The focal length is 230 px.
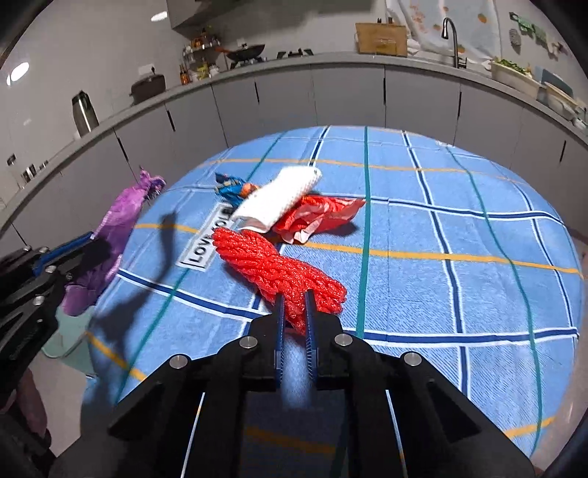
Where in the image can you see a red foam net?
(272,268)

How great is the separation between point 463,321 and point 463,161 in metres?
0.276

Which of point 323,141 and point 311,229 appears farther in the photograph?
point 323,141

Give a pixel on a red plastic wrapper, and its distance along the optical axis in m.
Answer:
(323, 213), 0.204 m

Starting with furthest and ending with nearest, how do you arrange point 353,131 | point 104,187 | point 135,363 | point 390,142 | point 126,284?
point 104,187
point 353,131
point 390,142
point 126,284
point 135,363

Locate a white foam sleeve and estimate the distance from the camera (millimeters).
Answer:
(279, 197), 202 millimeters

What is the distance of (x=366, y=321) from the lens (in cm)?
14.7

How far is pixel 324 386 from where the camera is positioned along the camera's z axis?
6.7cm

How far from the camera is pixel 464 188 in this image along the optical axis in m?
0.227

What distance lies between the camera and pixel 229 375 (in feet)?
0.204

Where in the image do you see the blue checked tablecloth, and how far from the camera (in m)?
[441,228], 0.195 m

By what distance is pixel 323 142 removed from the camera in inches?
14.10

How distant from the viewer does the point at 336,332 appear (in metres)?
0.087

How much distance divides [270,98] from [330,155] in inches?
50.39

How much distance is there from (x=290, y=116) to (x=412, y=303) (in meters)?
1.473

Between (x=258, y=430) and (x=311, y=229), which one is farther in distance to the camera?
(x=311, y=229)

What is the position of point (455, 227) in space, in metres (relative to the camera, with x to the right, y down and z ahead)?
(0.172, -0.015, 0.192)

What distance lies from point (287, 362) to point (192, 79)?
238.6cm

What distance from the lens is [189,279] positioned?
190mm

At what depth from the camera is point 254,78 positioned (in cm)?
121.5

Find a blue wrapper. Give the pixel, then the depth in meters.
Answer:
(230, 184), 0.227 meters

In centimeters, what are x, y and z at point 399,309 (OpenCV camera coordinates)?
(7.9, 5.0, 14.8)
